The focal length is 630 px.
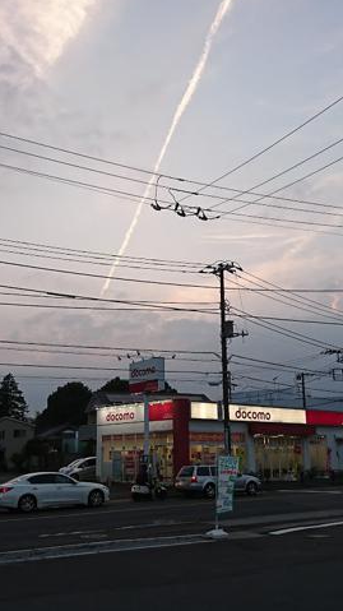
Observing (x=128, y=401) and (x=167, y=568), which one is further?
(x=128, y=401)

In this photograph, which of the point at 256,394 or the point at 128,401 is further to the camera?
the point at 256,394

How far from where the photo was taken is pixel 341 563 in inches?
417

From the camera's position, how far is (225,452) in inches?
1447

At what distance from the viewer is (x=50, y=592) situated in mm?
8540

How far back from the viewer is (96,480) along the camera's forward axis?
4308 cm

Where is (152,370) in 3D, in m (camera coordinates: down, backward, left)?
(4.48, -42.44, 1.29)

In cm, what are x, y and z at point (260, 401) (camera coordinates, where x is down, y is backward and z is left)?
(1213, -7868, -1116)

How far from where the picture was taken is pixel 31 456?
206ft

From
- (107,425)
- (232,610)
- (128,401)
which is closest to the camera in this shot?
(232,610)

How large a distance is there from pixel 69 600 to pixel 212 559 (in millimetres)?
4069

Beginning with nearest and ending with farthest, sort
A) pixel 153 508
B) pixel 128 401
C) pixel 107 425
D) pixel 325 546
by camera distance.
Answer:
pixel 325 546, pixel 153 508, pixel 107 425, pixel 128 401

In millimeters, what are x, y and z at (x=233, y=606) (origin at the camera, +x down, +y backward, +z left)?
(3690, -7584, -763)

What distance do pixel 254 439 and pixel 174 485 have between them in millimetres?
9107

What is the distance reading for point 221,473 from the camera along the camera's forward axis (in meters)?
16.6

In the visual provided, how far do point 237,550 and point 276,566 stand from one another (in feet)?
7.41

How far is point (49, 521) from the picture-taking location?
1959cm

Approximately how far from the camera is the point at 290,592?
8303mm

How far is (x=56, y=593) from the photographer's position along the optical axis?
8456 millimetres

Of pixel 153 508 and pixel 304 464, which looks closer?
pixel 153 508

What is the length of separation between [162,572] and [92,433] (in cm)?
5568

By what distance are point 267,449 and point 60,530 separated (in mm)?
29516

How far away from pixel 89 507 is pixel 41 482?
270 cm
